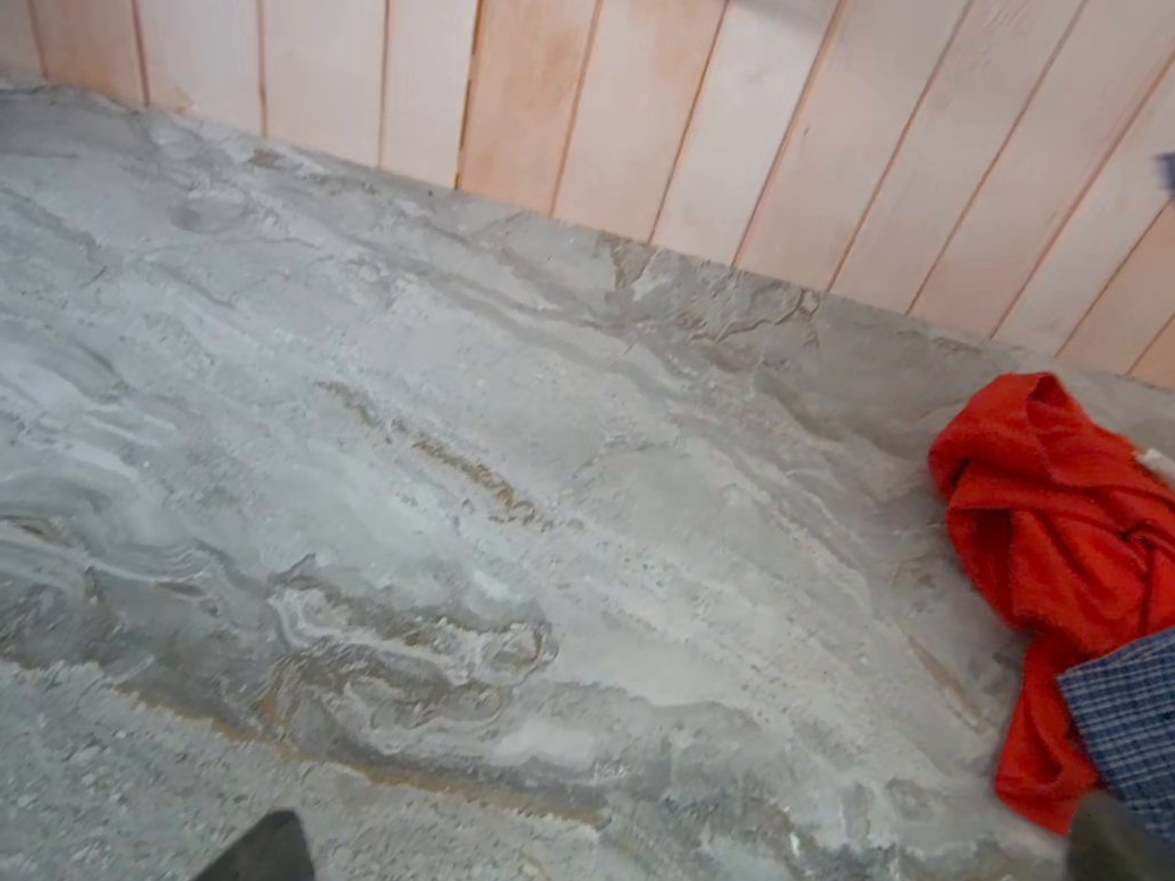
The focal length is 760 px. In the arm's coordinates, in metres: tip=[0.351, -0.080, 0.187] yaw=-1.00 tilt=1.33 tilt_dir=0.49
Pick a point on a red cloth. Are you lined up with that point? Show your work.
Red cloth: at (1093, 532)
Where the gripper would land if it went straight down: below the picture
Offset right in the picture: about 0.259 m
Offset up in the picture: about 0.209 m
Picture right, in the arm's axes = (cos(yaw), sin(yaw)) = (cos(-1.00), sin(-1.00)) = (0.540, -0.841)
Picture up, in the arm's axes = (-sin(yaw), cos(yaw)) = (0.841, 0.540)
Move = offset right * picture right + offset up * picture up = 0.259 * (0.540, -0.841) + 0.209 * (0.841, 0.540) = (0.316, -0.105) m
Target = tip + move = (0.351, -0.080) + (0.316, -0.105) = (0.667, -0.185) m
Length of the move = sqrt(0.316^2 + (-0.105)^2) = 0.333 m
Lined up (within 0.02 m)? 0.333 >= 0.02, so no
